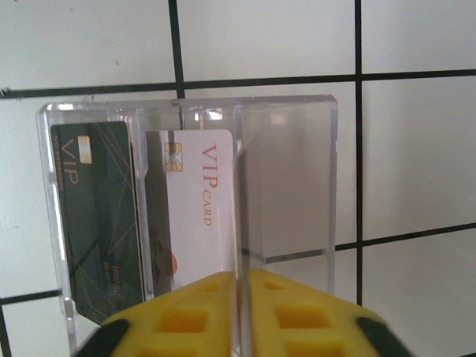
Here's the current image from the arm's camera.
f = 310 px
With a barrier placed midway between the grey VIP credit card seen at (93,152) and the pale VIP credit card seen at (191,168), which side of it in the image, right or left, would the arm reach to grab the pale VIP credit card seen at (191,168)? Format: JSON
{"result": "right"}
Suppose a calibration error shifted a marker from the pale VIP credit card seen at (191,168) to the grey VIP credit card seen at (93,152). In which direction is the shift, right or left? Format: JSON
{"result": "left"}
